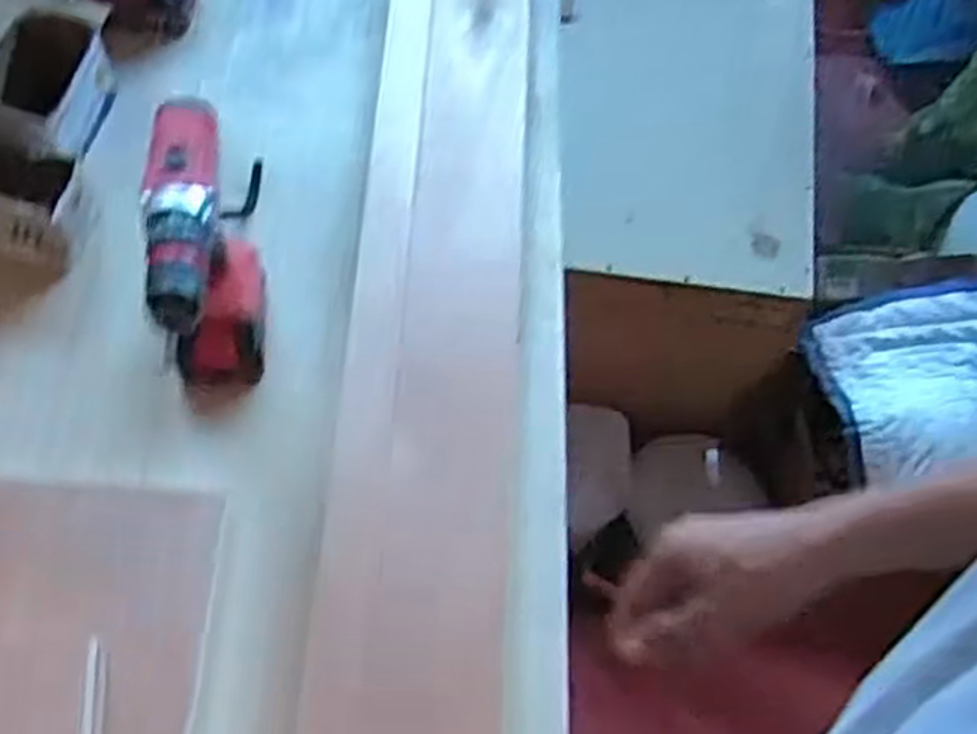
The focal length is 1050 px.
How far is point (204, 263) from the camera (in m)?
0.791
